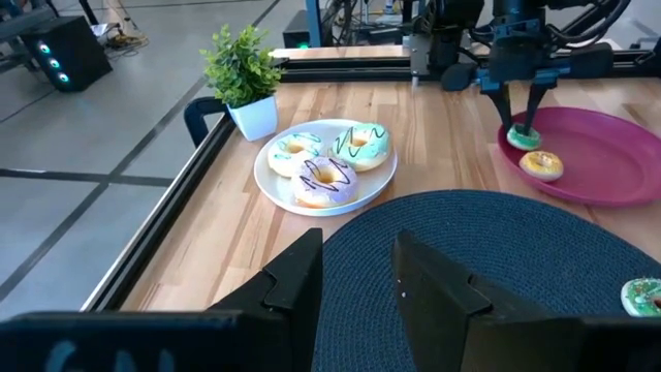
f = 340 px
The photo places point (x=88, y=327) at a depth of 0.03 meters.
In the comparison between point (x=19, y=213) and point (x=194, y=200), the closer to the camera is point (x=194, y=200).
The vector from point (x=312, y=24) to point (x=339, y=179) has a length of 1.54 meters.
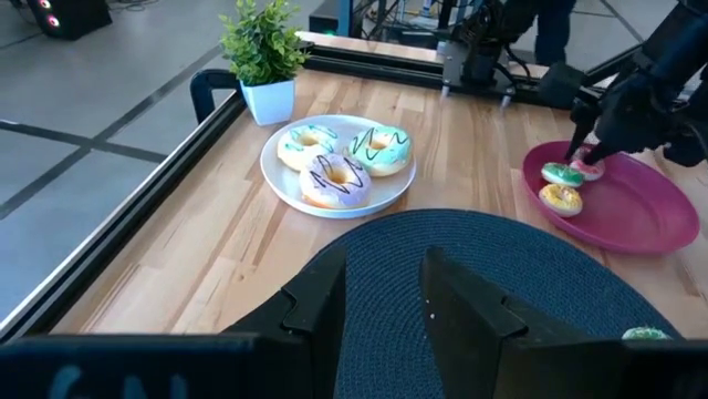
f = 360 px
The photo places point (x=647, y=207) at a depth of 0.45 meters.
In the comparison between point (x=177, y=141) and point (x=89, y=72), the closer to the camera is point (x=177, y=141).
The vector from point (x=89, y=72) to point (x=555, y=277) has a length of 3.12 meters.
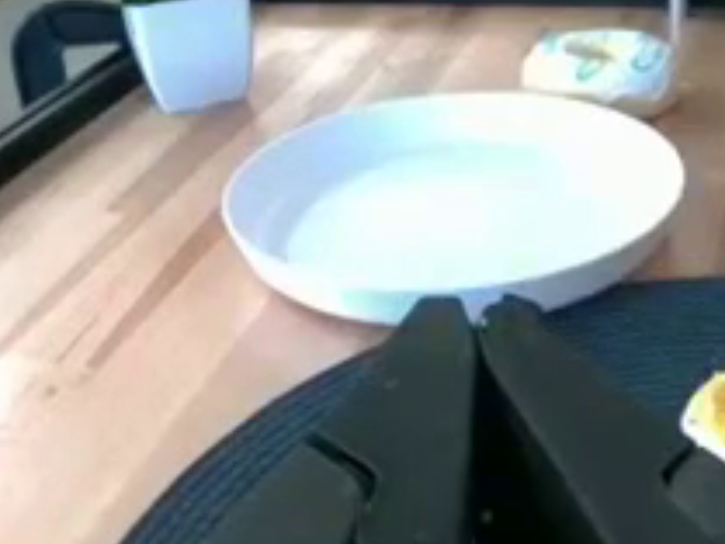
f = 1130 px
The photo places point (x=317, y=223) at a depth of 0.51 meters.
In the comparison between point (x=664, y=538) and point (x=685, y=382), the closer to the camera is point (x=664, y=538).
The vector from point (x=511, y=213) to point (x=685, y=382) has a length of 0.14 meters.
